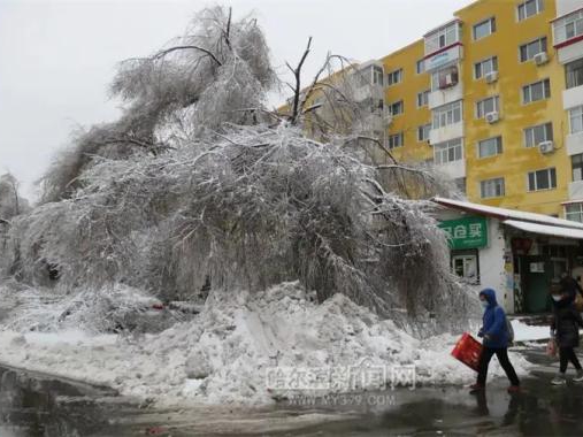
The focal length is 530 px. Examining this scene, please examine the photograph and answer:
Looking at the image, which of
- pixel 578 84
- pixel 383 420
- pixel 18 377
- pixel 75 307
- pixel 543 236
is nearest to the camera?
pixel 383 420

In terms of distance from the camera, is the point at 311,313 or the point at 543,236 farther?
the point at 543,236

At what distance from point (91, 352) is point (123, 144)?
7477 mm

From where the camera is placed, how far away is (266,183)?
9.58m

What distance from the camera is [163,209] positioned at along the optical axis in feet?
33.7

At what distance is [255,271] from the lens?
9771 mm

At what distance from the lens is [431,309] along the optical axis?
11.1 m

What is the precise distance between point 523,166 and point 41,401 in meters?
32.9

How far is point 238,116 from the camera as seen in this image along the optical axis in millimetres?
12774

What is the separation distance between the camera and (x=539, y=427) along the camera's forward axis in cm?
576

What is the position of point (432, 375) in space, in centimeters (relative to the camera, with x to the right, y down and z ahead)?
(218, 242, 809)

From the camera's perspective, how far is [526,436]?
5443 mm

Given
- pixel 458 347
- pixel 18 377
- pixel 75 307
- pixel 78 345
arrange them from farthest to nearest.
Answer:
pixel 75 307 > pixel 78 345 > pixel 18 377 > pixel 458 347

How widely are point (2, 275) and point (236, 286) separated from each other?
2254cm

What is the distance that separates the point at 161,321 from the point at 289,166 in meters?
5.36

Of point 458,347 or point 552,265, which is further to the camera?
point 552,265

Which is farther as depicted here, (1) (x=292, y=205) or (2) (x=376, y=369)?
(1) (x=292, y=205)

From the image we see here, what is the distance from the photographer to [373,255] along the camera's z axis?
10.9m

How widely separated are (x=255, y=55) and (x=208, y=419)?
11.2m

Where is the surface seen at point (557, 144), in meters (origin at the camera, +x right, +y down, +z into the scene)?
(16.36, -4.57, 32.00)

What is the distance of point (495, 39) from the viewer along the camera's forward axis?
36337 mm

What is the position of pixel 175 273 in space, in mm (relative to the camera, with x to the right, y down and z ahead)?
(-2316, 1093, 10770)

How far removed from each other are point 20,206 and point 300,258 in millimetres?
35393
